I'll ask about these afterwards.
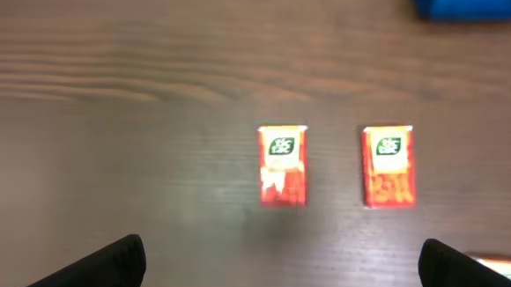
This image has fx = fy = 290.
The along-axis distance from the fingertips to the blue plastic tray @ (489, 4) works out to 190 millimetres.
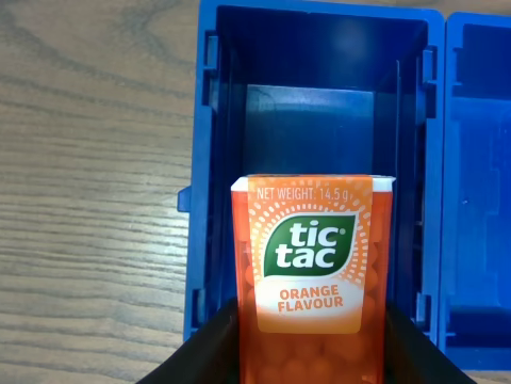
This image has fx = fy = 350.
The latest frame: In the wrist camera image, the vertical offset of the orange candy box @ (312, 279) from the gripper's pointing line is 22 millimetres up.
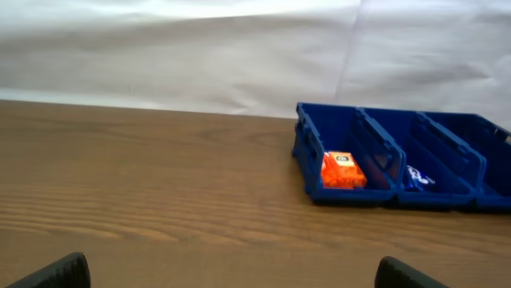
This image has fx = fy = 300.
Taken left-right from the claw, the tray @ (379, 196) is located 171 millimetres right.
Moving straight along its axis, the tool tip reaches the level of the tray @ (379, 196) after 245 millimetres.
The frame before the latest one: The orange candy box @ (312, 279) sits 80 millimetres from the camera.
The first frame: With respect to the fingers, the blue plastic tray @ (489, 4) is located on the right.
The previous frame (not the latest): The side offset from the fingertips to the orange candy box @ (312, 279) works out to 2 millimetres right.
